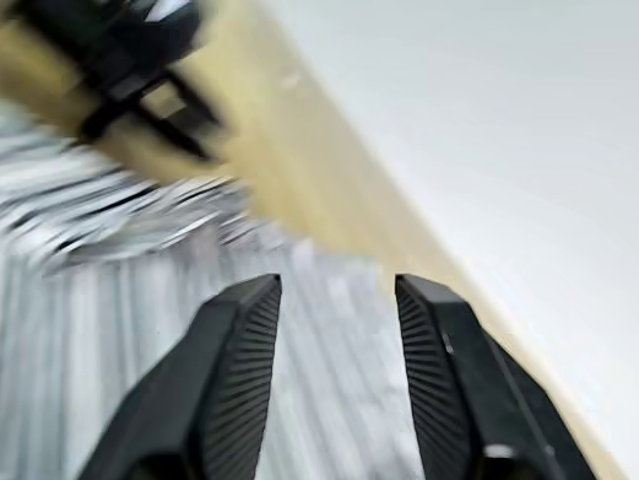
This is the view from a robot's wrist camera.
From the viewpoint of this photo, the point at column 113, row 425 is 2.1in away.
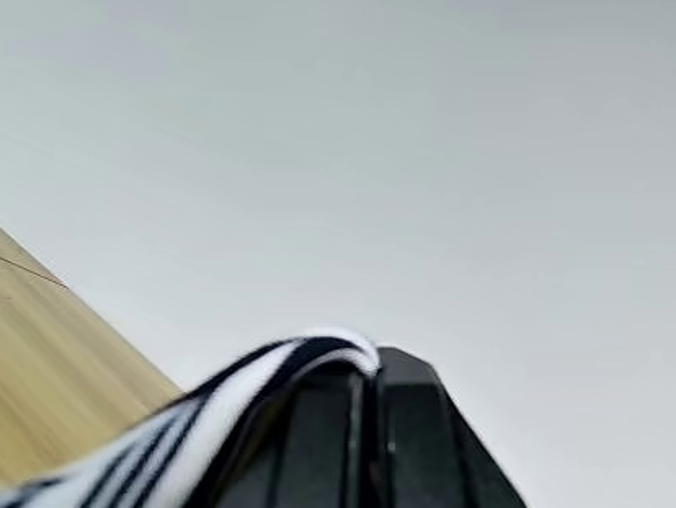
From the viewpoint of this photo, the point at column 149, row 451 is 2.5in away.
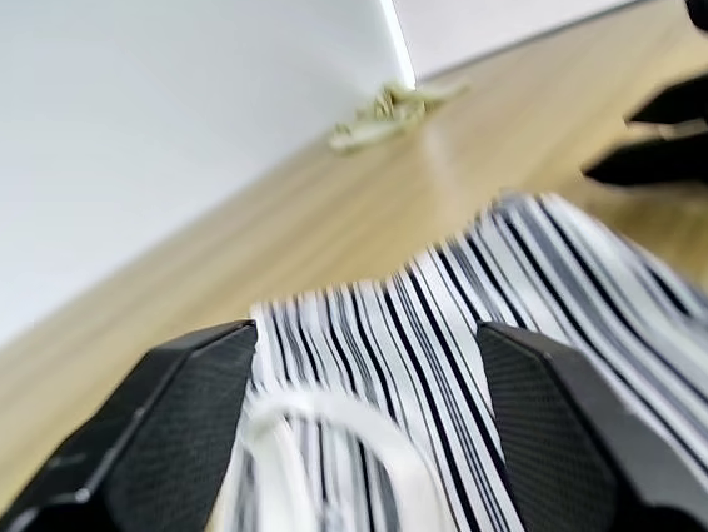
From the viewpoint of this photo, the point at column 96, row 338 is 17.4in away.
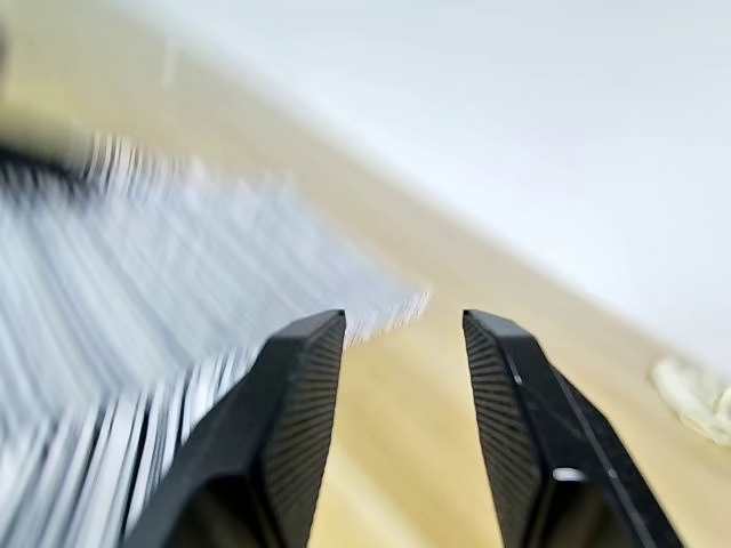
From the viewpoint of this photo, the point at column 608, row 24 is 19.3in away.
